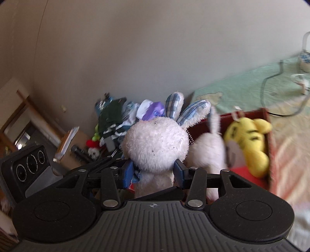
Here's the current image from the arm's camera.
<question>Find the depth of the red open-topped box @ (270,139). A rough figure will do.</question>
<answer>16 cm</answer>
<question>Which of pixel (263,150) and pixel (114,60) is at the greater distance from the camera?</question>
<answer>pixel (114,60)</answer>
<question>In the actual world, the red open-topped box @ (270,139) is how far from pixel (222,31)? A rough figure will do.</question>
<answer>52 cm</answer>
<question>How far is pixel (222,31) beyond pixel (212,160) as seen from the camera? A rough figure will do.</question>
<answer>25 cm</answer>
